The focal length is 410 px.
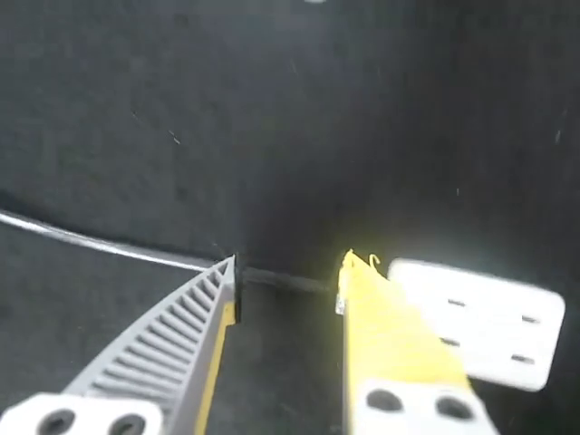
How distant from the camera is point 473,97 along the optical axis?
0.457 ft

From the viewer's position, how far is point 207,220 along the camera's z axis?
13.8 centimetres

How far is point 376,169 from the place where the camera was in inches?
5.48

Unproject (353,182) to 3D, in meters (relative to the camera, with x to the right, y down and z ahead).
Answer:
(0.025, -0.010, 0.139)

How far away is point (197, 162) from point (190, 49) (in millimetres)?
38

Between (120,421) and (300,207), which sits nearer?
(120,421)

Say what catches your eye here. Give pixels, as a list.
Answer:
- thin black cord [282, 280]
- white socket [471, 321]

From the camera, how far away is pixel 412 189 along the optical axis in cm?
14.0

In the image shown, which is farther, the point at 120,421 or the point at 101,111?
the point at 101,111

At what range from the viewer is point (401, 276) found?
133 millimetres

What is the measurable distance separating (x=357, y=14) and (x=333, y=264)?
0.275 ft

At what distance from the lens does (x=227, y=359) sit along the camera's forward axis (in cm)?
13.9

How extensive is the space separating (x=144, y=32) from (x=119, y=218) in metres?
0.063

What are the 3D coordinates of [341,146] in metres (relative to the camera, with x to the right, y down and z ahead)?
(0.021, -0.023, 0.138)

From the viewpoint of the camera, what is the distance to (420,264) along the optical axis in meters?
0.136

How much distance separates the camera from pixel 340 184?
0.456 feet
